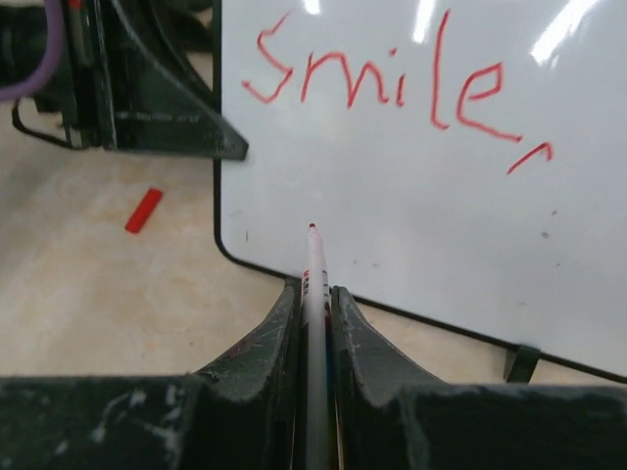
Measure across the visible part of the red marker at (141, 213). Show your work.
Real size ~ 4.2 cm
Endpoints: (130, 231), (157, 189)
Size in pixels = sqrt((157 - 130)**2 + (231 - 189)**2) = 50 px
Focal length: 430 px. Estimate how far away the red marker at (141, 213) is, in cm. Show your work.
Depth = focal length * real size / size in pixels = 430 * 4.2 / 50 = 36.1 cm
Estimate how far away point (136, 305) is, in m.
0.325
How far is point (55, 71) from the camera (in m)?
0.235
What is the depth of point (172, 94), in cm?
25.8
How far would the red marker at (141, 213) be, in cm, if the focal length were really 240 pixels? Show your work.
Depth = focal length * real size / size in pixels = 240 * 4.2 / 50 = 20.2 cm
